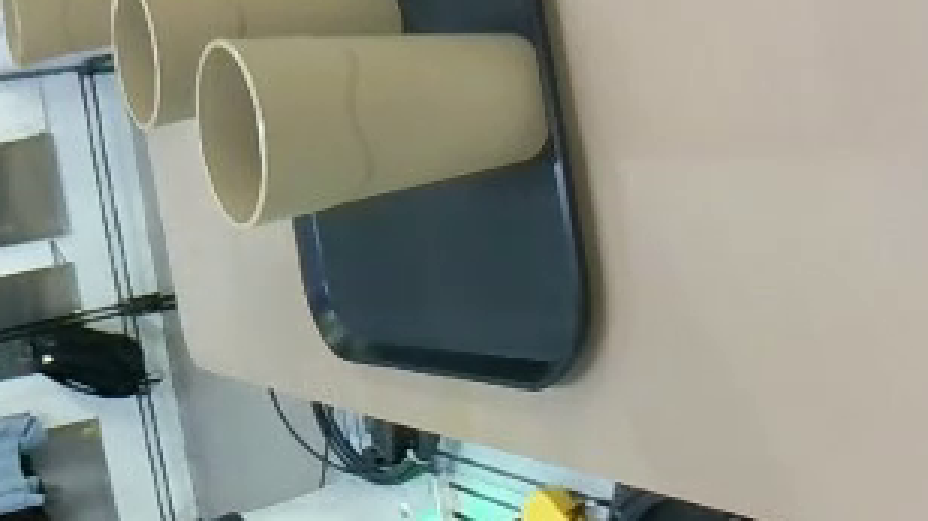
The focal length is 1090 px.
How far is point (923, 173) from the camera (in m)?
0.331
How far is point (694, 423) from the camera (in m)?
0.476
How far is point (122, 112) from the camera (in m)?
4.405
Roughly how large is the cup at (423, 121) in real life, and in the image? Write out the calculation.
Physical size ≈ 16.7 cm
Edges: (201, 134), (544, 114)
Apparent size = √((544 − 201)² + (134 − 114)²) = 344 px
